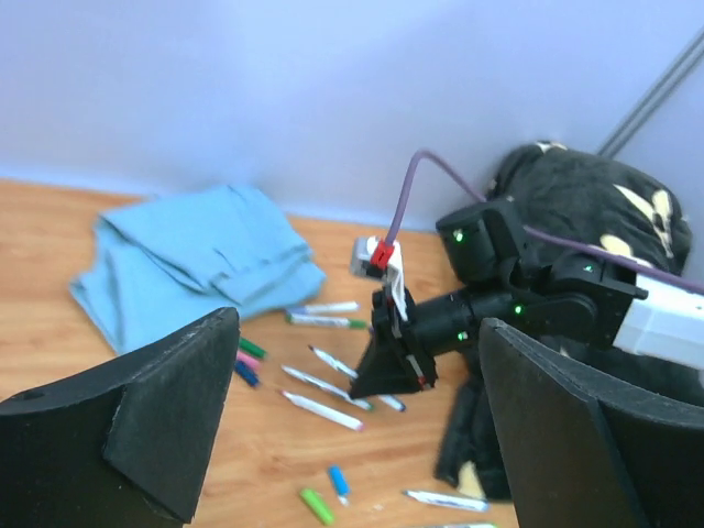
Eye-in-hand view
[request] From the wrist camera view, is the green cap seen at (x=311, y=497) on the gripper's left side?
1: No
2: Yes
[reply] 2: Yes
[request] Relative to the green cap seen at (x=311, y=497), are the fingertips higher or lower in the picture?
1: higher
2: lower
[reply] 1: higher
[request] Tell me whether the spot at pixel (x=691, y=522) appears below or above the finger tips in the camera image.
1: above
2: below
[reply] 2: below
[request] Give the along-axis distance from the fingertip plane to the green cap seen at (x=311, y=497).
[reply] 20 millimetres.
